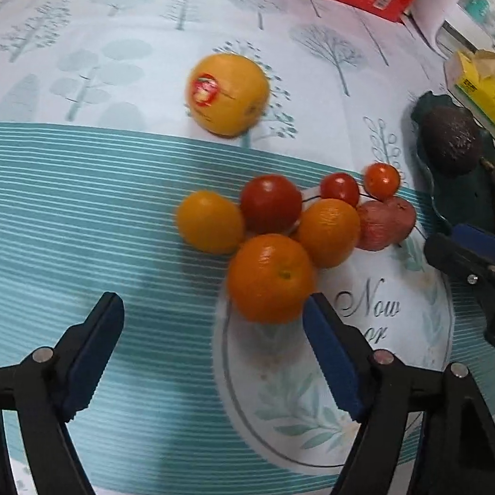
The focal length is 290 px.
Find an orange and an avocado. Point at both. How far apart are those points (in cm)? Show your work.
Orange: at (270, 274), depth ~ 12.4 cm
Avocado: at (450, 138), depth ~ 17.1 cm
Difference in the image plane ~ 19.7 cm
Depth difference = 17.1 - 12.4 = 4.7 cm
Distance = sqrt(difference in the image plane**2 + depth difference**2) = sqrt(19.7**2 + 4.7**2) = 20.3 cm
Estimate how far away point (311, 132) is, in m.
0.199
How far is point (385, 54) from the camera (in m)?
0.271
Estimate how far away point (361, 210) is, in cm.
15.7
